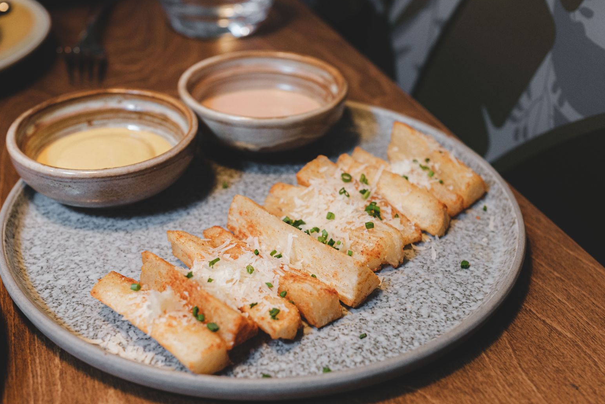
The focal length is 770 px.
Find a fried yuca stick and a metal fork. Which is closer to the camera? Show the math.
Fried yuca stick: at (301, 250), depth: about 35.0 cm
Metal fork: at (90, 45), depth: about 57.1 cm
Comparison: 35.0 < 57.1
Answer: fried yuca stick
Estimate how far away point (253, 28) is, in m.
0.61
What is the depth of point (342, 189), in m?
0.38
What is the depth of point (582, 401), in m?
0.31
